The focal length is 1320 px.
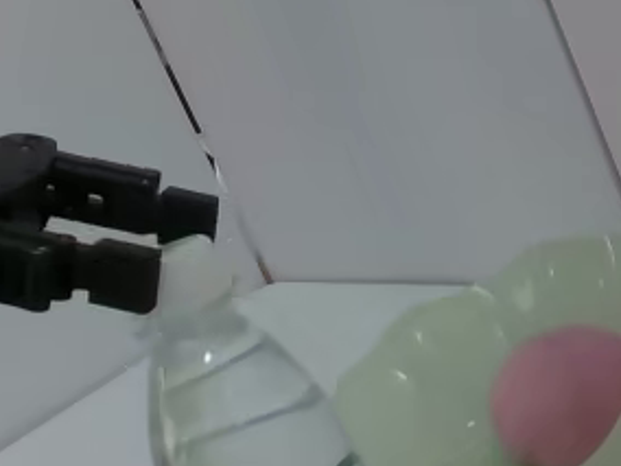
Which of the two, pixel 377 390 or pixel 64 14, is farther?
pixel 64 14

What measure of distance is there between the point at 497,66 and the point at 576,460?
0.789ft

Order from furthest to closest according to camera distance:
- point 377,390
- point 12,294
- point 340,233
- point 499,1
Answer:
point 340,233
point 499,1
point 377,390
point 12,294

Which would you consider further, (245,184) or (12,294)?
(245,184)

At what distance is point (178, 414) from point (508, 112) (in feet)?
1.197

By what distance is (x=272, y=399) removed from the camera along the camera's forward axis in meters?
0.389

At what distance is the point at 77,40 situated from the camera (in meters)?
0.933

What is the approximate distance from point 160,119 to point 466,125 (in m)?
0.305

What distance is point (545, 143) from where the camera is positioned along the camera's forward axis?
689 millimetres

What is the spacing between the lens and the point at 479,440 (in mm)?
577

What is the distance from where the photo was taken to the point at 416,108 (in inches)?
30.01

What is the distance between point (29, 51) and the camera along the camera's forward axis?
91.6 centimetres

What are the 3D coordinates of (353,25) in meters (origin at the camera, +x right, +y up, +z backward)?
(0.025, 0.122, -0.770)

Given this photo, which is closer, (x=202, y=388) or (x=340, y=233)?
(x=202, y=388)

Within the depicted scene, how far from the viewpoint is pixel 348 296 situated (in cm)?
89.1

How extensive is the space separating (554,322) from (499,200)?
14.2 centimetres

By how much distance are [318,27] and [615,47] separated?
0.760ft

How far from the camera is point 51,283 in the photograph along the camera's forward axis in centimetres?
37.3

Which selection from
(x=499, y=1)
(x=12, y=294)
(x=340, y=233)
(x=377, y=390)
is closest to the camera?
(x=12, y=294)

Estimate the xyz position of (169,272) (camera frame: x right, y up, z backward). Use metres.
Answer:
(-0.040, -0.011, -0.377)

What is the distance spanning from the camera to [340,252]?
911 millimetres

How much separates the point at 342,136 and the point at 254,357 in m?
0.459

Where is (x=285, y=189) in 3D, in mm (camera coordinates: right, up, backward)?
(-18, 31, -926)
